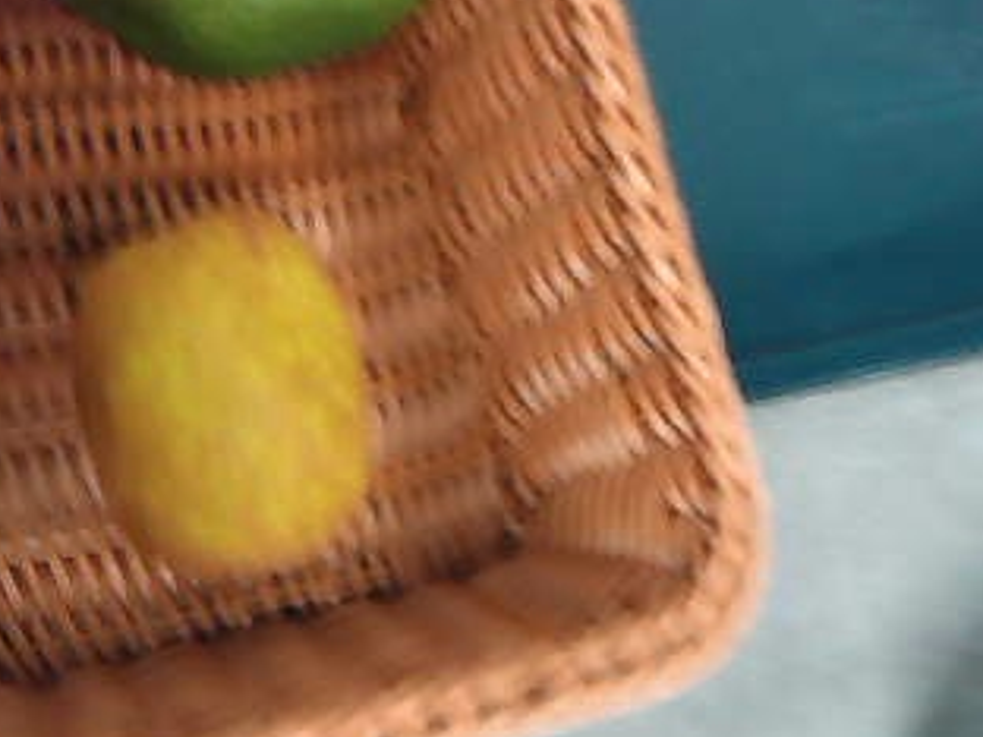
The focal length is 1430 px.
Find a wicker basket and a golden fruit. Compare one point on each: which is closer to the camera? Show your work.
Wicker basket: pixel (625, 420), depth ≈ 29.7 cm
Golden fruit: pixel (225, 392), depth ≈ 26.8 cm
Compare the depths: 26.8 < 29.7
Closer to the camera: golden fruit
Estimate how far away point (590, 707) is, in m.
0.27
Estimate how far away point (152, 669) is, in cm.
29.5
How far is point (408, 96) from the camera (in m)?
0.34
